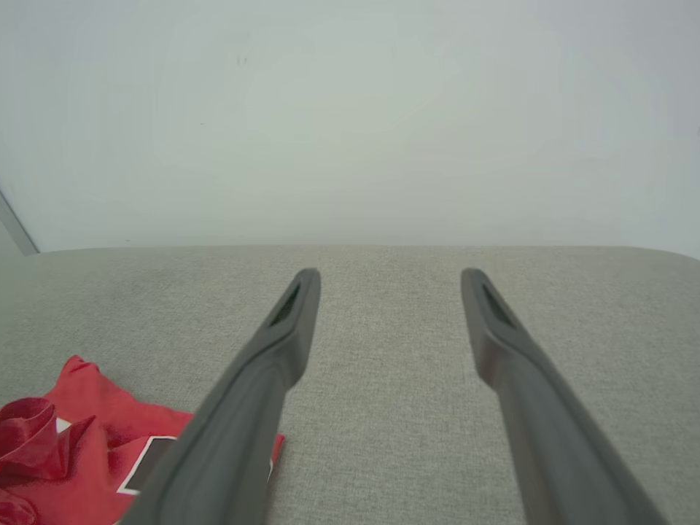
Q1. From where the camera sits, does the point at (378, 337) lie nearer than the point at (636, 170)?
A1. Yes

Q2. From where the camera sits, does the point at (375, 119) lie nearer than the point at (324, 372)?
A2. No

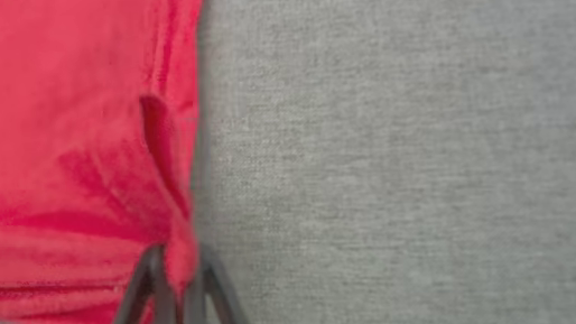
Q3. From where the camera sits, does the point at (59, 294) lie nearer than the point at (219, 156)?
A3. Yes

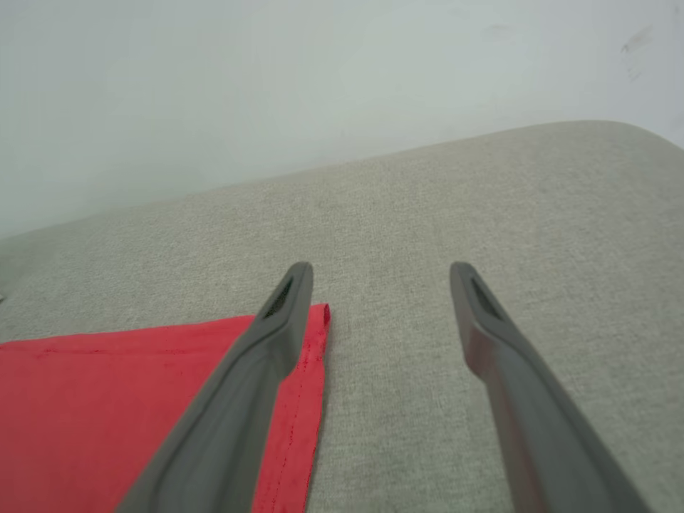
Q4. From where the camera sits, does the point at (77, 346) lie nearer than the point at (148, 164)?
A4. Yes

